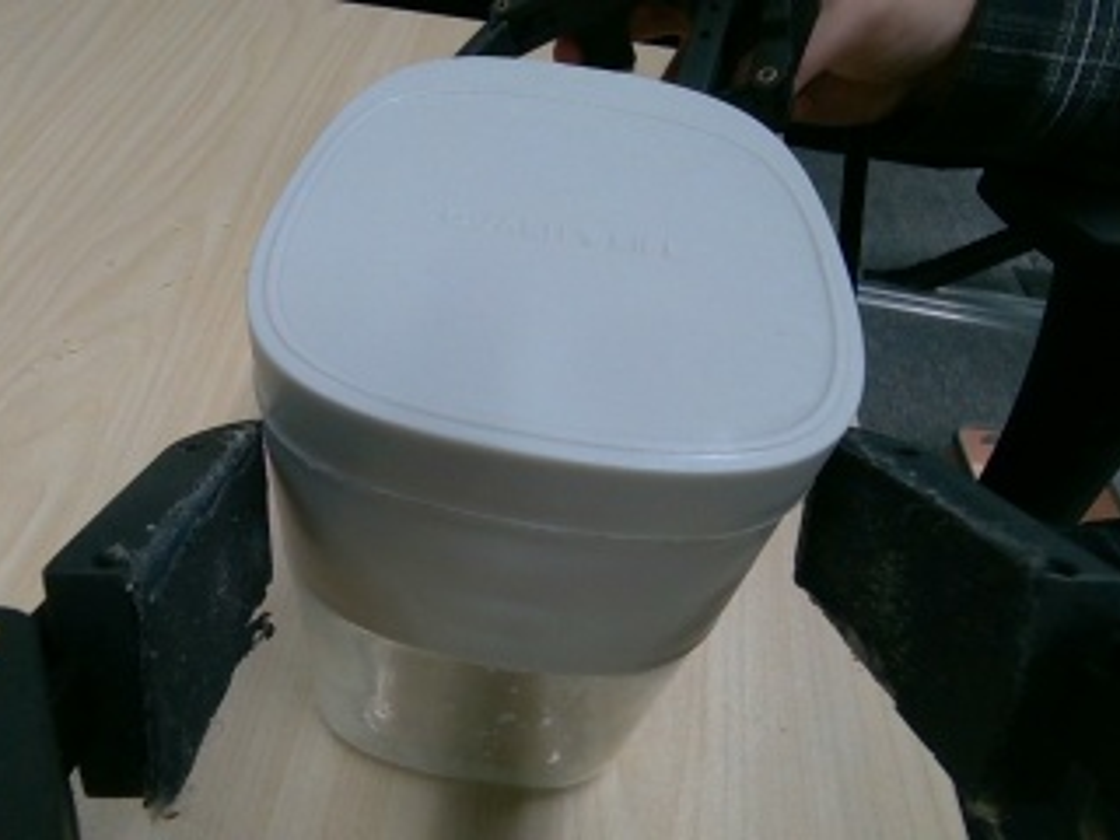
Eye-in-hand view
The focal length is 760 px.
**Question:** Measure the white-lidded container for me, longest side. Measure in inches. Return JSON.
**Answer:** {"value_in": 5.5}

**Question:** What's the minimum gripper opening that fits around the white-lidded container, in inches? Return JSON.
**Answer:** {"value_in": 2.3}

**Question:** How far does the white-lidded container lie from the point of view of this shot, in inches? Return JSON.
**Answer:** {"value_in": 3.0}

